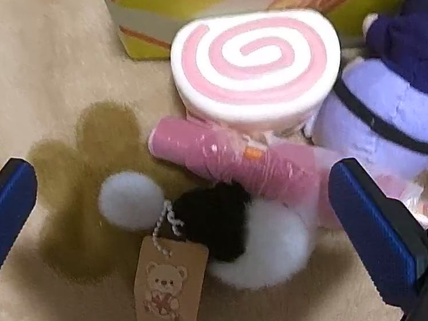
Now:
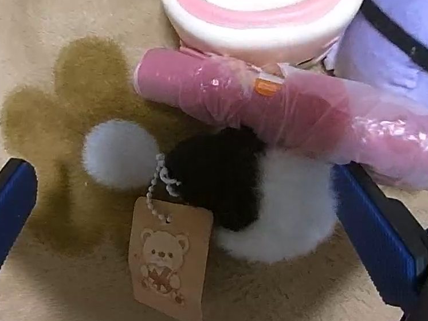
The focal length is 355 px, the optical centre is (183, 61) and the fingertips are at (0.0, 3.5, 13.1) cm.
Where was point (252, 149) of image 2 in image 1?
[241, 198]
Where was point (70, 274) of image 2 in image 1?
[80, 300]
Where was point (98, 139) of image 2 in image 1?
[113, 187]
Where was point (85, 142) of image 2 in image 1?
[101, 189]
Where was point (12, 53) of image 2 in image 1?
[38, 109]
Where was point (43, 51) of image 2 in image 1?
[66, 110]
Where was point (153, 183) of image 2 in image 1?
[159, 224]
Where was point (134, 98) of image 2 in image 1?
[145, 155]
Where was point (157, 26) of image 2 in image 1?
[166, 95]
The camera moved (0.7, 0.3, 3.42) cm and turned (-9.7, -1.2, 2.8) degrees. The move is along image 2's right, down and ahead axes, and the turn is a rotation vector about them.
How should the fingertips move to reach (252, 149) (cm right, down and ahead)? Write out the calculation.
Same point in image 1: (241, 198)
Lens distortion: too large to triangulate
Depth by eye ≈ 11.1 cm
Right of the camera ≈ 2.2 cm
Down from the camera ≈ 2.9 cm
Offset = (right, down, depth) - fingertips = (2.2, 2.9, 11.1) - (0.0, 3.5, 13.1) = (2.2, -0.6, -2.0) cm
Between the fingers? maybe
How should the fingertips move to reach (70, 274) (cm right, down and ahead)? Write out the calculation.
Same point in image 1: (80, 300)
Lens distortion: too large to triangulate
Depth by eye ≈ 13.6 cm
Right of the camera ≈ -5.2 cm
Down from the camera ≈ 9.9 cm
Offset = (right, down, depth) - fingertips = (-5.2, 9.9, 13.6) - (0.0, 3.5, 13.1) = (-5.2, 6.4, 0.5) cm
Between the fingers? no
